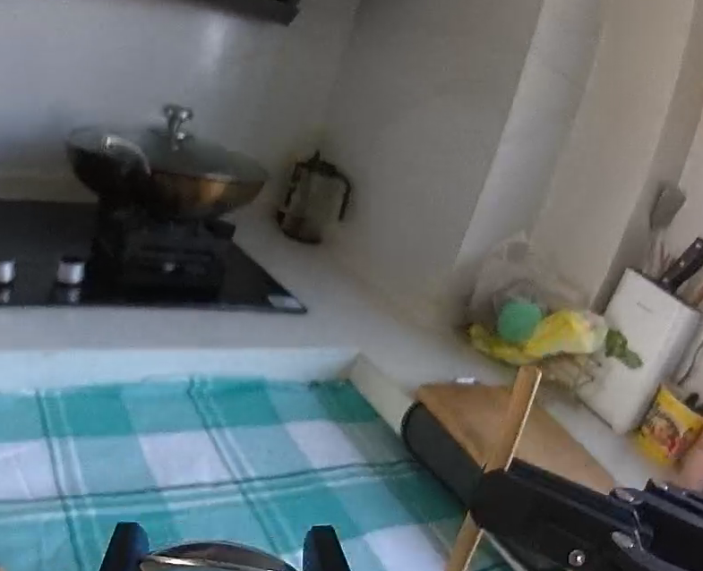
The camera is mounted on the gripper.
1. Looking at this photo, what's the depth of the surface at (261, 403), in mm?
637
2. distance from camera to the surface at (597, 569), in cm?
11.8
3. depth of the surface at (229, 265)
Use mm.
868
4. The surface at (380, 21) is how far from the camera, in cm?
109.9
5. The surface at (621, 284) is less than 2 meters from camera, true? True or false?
True.
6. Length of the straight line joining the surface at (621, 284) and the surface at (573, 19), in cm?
46.2
